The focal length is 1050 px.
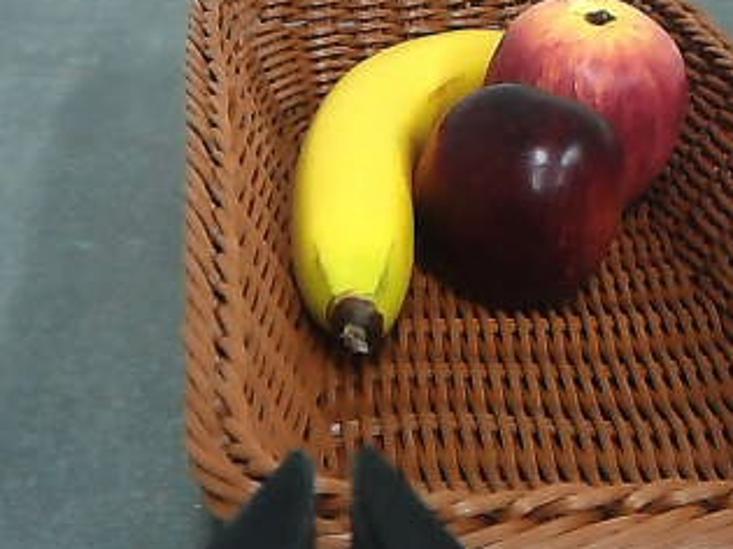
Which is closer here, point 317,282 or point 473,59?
point 317,282

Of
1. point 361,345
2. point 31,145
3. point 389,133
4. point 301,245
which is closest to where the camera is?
point 361,345

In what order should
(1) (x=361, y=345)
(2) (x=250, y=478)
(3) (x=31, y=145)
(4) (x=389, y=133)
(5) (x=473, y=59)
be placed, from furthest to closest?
(3) (x=31, y=145) → (5) (x=473, y=59) → (4) (x=389, y=133) → (1) (x=361, y=345) → (2) (x=250, y=478)

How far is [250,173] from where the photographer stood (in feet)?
1.04

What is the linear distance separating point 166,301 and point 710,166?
0.628 ft

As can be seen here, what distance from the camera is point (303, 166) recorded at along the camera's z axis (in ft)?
1.10

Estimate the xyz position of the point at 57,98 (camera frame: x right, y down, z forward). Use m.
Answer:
(-0.139, -0.079, 0.467)

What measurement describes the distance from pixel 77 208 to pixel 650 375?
21.3 cm

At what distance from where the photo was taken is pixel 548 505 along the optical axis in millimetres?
201

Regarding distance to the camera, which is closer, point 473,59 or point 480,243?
point 480,243

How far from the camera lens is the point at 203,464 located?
0.21 metres

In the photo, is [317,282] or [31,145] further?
[31,145]

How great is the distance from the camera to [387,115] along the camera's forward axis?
35.6 cm

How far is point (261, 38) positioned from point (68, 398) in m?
0.17

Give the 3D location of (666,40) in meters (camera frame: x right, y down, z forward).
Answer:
(0.103, -0.081, 0.365)

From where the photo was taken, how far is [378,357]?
0.32 m

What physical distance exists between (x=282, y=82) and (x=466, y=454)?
0.20m

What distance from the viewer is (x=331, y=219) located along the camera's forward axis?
0.31 meters

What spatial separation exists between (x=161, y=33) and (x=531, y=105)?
0.907 feet

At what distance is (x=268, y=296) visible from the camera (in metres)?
0.28

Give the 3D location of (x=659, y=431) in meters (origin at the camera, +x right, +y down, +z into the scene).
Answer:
(0.081, 0.044, 0.300)

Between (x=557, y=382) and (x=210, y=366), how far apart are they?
123 millimetres

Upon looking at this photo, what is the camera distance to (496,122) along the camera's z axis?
314 mm
